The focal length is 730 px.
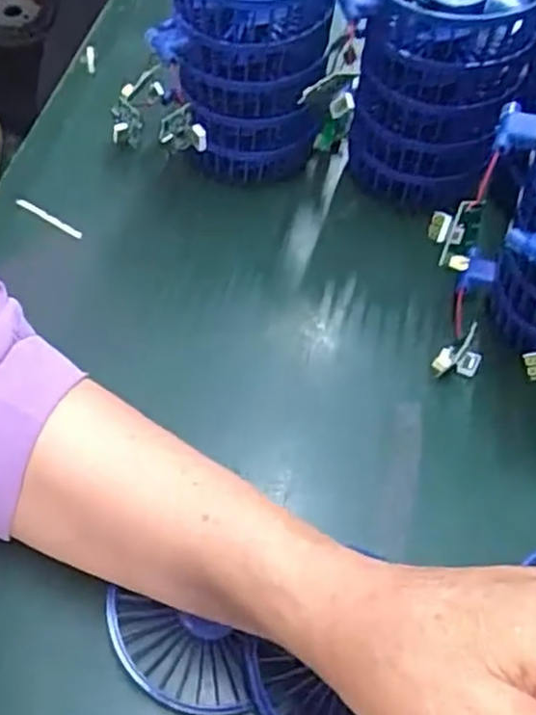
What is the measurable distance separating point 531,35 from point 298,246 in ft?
0.529

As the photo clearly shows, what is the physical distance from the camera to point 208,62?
407 millimetres

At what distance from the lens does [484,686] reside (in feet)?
0.648

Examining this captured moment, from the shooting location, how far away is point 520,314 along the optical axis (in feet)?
1.275

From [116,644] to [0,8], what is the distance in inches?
55.44

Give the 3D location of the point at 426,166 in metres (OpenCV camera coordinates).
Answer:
(0.090, -0.110, 0.439)

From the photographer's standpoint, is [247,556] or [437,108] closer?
[247,556]

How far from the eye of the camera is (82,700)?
30.1 cm

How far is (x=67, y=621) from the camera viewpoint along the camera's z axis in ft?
1.041

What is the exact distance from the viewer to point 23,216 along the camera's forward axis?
45.7 centimetres

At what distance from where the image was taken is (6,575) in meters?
0.320

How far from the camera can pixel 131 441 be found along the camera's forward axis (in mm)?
275

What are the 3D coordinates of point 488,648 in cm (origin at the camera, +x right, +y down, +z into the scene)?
(5.8, 7.8, 20.2)

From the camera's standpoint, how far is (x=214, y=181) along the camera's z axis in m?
0.474

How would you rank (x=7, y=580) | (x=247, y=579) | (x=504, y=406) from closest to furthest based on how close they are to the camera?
(x=247, y=579) → (x=7, y=580) → (x=504, y=406)

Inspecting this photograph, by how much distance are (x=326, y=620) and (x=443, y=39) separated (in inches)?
11.40

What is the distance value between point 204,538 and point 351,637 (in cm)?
5.9

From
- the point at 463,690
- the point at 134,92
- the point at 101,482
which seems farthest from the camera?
the point at 134,92

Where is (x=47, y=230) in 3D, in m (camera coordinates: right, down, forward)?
(-0.140, -0.080, 0.453)

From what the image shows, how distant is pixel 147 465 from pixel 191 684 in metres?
0.109

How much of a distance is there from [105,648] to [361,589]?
146 millimetres

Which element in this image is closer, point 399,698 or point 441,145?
point 399,698

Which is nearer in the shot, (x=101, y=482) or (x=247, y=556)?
(x=247, y=556)
